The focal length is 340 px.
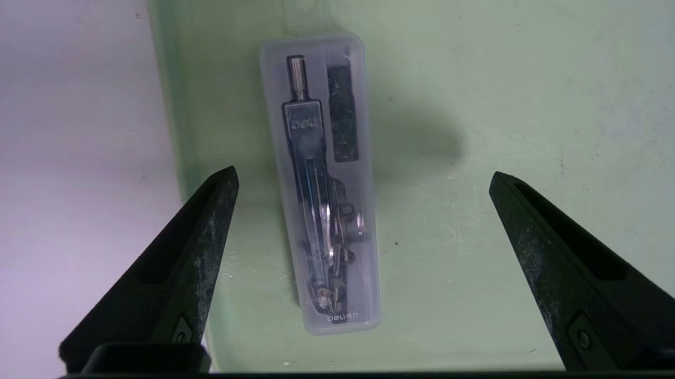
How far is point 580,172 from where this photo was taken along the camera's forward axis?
0.489 feet

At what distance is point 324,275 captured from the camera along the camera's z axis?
147 millimetres

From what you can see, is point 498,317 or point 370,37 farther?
point 498,317

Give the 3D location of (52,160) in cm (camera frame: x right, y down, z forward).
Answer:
(-11.5, -1.3, 13.6)

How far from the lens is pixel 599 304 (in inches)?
2.68

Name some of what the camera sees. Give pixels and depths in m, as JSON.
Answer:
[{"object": "case", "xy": [321, 183], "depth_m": 0.132}]

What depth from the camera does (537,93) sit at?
0.136m

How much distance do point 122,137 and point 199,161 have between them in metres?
0.031

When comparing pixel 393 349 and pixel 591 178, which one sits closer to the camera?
pixel 591 178

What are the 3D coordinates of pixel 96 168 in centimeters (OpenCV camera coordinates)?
(-9.9, -1.0, 13.8)

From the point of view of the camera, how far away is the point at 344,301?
15.1 centimetres

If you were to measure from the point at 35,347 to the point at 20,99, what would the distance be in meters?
0.124

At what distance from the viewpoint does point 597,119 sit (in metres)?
0.141

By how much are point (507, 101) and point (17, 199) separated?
20.7 cm

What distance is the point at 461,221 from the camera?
155 mm

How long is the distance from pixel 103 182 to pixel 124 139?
0.073 feet

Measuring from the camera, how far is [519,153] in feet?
0.475

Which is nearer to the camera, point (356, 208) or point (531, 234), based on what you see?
point (531, 234)
